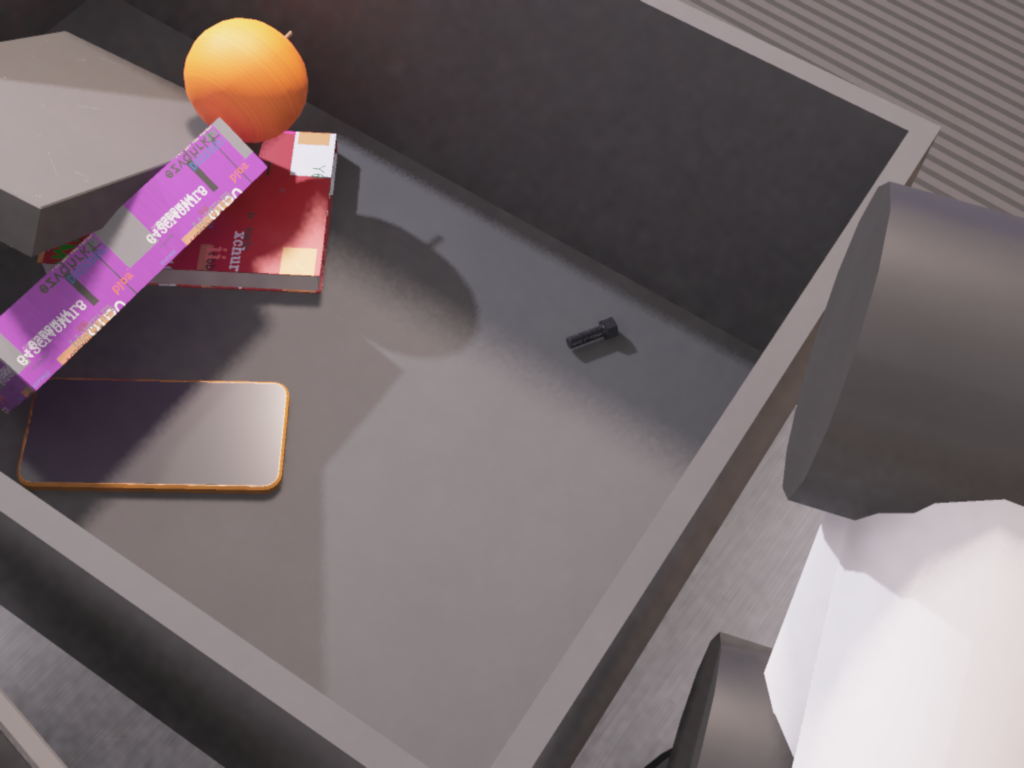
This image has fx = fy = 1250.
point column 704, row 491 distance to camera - 493 mm
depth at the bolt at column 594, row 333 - 780 mm
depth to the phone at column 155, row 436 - 725 mm
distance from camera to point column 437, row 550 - 707 mm
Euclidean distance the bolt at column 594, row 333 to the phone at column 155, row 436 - 271 mm
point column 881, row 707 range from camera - 380 mm
